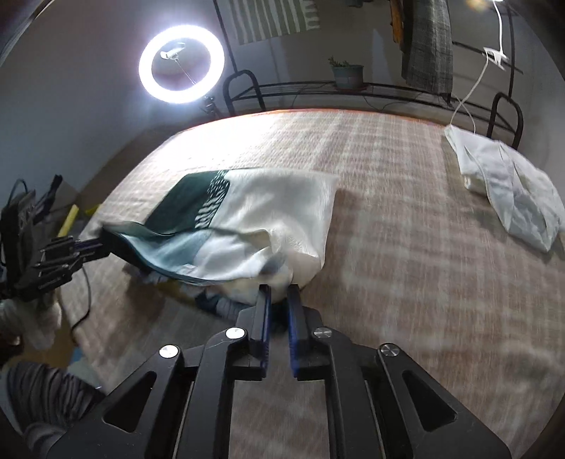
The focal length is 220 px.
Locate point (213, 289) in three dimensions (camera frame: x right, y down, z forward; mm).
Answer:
(-58, 48, 185)

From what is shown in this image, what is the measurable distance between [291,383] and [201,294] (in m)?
0.114

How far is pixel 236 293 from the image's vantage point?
6.52 inches

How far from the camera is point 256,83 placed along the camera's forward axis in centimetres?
110.2

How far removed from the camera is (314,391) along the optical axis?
0.125 metres

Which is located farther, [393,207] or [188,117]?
[188,117]

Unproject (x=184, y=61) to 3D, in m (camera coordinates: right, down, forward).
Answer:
(-0.271, -0.503, 0.431)

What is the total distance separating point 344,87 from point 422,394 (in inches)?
40.91

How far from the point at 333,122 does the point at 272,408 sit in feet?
1.454

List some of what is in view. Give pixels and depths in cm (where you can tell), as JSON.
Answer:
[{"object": "crumpled white cloth", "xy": [505, 191]}, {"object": "plant pot", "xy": [348, 76], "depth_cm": 71.6}, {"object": "garment", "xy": [247, 219], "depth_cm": 23.3}]

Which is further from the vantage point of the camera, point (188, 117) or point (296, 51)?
point (188, 117)

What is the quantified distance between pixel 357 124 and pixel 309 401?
0.418 m

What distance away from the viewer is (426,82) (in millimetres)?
448

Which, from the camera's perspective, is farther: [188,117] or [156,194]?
[188,117]

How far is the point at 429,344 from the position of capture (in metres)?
0.123

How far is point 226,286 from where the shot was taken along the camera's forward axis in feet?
0.568

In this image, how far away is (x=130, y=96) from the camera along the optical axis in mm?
1600

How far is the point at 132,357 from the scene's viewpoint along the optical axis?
16.4cm
